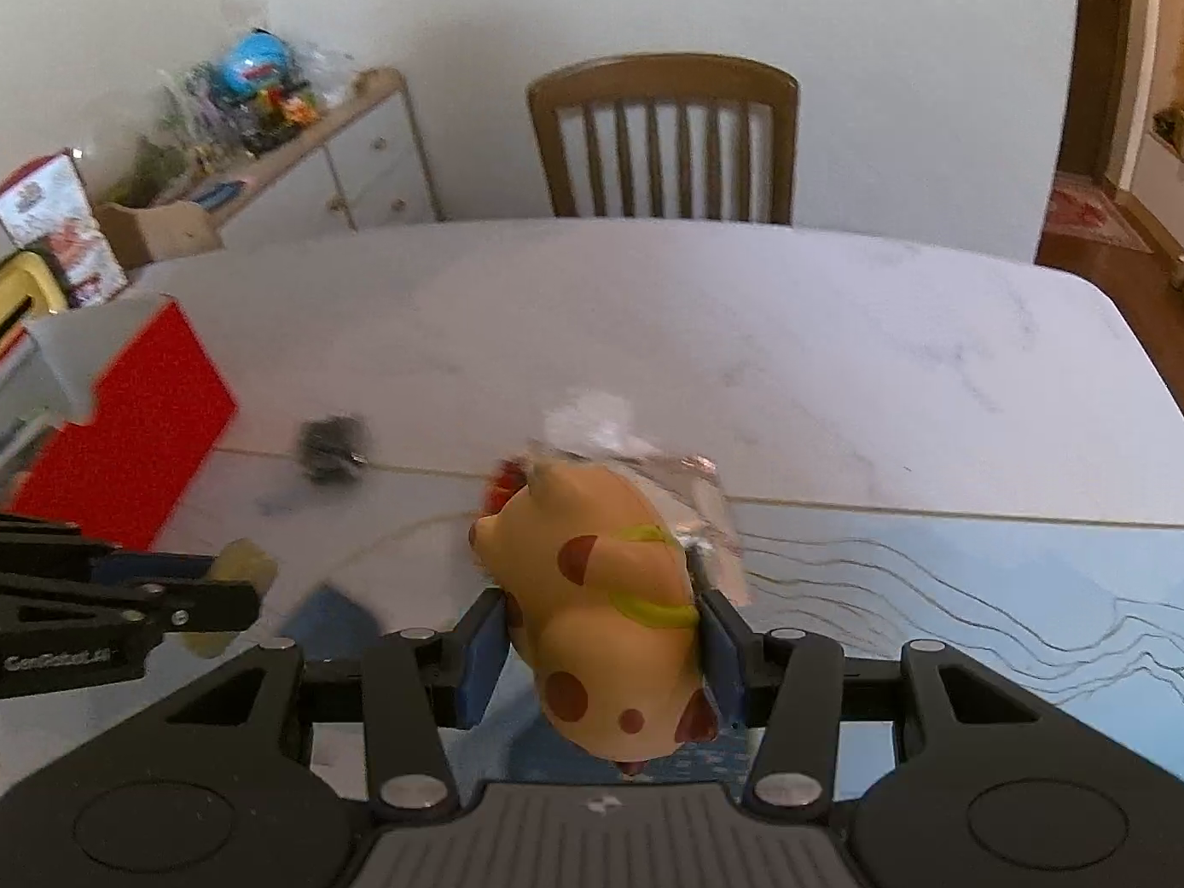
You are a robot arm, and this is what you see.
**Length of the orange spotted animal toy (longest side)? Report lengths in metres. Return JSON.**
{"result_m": 0.067}

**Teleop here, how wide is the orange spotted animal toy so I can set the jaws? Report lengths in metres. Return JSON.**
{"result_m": 0.039}

